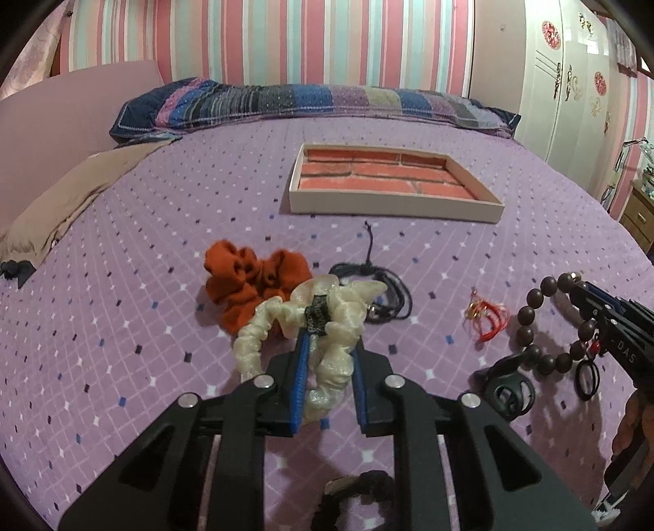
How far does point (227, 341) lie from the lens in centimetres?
18.5

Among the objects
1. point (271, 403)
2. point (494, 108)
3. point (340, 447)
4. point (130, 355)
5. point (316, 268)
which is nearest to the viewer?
point (271, 403)

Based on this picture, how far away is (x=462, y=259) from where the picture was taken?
0.269 m

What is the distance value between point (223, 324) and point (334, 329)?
0.127 meters

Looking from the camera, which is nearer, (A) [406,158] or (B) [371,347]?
(B) [371,347]

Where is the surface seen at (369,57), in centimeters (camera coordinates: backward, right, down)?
(-124.3, 28.7, -142.7)

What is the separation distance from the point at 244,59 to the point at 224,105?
0.712m

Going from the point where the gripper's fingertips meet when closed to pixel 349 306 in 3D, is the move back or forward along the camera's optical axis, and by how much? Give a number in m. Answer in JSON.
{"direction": "back", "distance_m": 0.019}

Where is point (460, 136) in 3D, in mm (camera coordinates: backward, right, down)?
(-864, 572, -566)

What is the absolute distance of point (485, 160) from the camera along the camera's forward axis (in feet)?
2.044

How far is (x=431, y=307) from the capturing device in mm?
215

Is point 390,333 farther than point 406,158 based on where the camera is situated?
No

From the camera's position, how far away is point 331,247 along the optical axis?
10.95 inches

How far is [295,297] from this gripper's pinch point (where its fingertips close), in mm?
25

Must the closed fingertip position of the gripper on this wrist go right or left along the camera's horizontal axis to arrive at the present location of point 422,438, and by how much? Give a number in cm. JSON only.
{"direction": "right", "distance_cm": 2.4}

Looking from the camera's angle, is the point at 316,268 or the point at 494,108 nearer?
the point at 316,268

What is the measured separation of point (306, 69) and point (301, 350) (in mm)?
1807

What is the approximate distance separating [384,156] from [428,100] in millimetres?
874

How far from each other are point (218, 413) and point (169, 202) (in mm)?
427

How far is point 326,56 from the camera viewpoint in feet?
4.027

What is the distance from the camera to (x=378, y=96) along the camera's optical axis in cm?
95.8

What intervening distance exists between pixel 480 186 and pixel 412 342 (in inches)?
14.15

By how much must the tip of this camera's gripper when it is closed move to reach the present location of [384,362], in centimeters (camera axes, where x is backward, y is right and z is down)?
(4.1, 2.2, 0.1)

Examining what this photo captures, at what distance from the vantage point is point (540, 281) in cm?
23.9

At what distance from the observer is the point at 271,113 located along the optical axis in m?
0.922

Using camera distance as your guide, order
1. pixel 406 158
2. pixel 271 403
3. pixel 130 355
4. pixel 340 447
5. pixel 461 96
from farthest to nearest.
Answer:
1. pixel 461 96
2. pixel 406 158
3. pixel 130 355
4. pixel 340 447
5. pixel 271 403

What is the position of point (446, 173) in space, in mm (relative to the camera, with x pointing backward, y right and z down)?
(-484, 262, -209)
